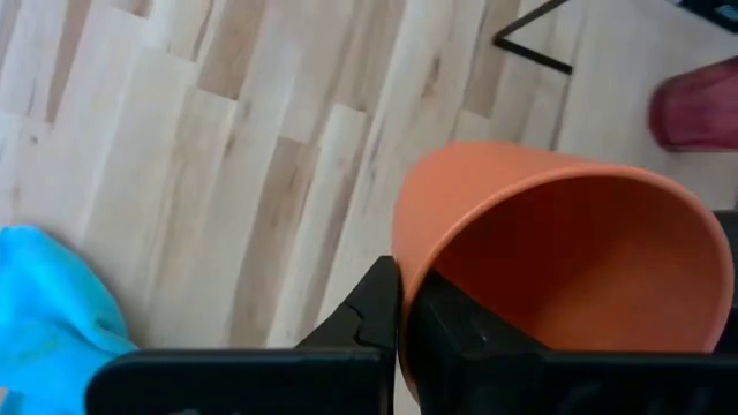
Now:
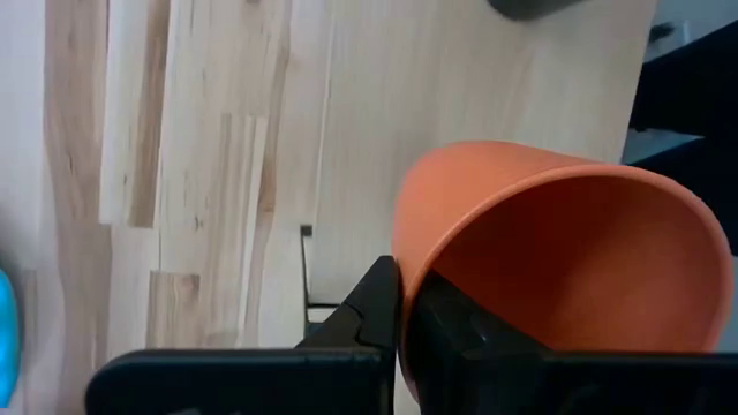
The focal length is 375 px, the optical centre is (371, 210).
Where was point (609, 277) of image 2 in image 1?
moved
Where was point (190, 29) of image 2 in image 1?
[362, 217]
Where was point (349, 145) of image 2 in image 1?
hidden
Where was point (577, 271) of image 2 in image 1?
moved
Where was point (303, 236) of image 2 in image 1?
hidden
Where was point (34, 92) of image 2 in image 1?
[236, 260]
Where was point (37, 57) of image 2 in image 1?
[246, 233]
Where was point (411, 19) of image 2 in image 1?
hidden
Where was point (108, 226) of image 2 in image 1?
hidden
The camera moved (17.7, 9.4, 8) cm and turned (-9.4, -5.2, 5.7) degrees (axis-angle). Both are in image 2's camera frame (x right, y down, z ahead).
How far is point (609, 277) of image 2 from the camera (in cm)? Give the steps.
In image 1: it moved, so can't triangulate
Estimated depth ≈ 11.9 cm
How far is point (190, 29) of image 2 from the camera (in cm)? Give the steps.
In image 1: (362, 217)
Lens distortion: small
Corrected for the turn = (362, 217) rotated by (9.4, 5.2, -5.7) degrees = (394, 154)
Parallax in x = 394 − 190 = 204 px
Pixels from centre = 394 − 371 = 23 px
Depth = (focal length × move right − pixels from centre × move ahead) / parallax = (375 × 17.7 − 23 × 8) / 204 = (6637.5 − 184) / 204 = 6453.5 / 204 = 31.6 cm
